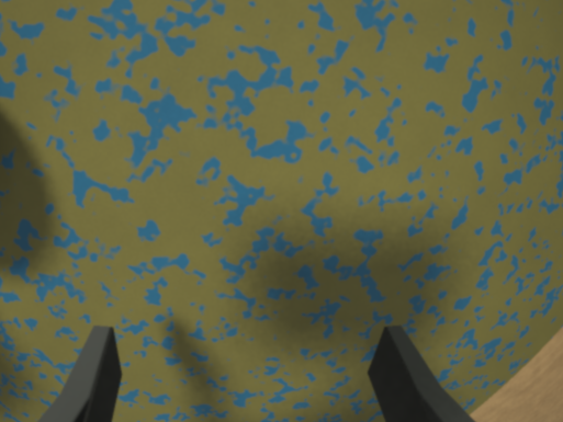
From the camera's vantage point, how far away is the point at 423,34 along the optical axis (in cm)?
8.7

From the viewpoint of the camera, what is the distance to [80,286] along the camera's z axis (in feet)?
0.34

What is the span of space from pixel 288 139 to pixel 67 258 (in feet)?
0.23

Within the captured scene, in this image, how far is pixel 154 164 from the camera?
0.301 feet

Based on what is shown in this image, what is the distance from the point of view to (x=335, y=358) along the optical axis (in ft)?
0.43

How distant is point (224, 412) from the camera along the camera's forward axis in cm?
13.9

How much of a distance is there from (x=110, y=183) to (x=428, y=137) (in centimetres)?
8.3

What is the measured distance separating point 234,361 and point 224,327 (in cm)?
1.6

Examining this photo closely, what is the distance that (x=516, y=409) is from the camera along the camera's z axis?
1443 millimetres

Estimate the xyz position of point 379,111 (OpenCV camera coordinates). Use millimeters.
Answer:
(25, -24, 94)

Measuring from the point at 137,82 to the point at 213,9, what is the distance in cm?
2.4

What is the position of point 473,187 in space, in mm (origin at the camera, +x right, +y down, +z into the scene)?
(57, -7, 108)

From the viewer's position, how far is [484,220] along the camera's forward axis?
4.48 inches

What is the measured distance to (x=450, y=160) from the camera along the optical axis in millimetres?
103

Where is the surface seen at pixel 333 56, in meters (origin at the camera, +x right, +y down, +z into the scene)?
(0.013, -0.036, 0.087)

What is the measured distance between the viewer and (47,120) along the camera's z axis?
0.269 ft
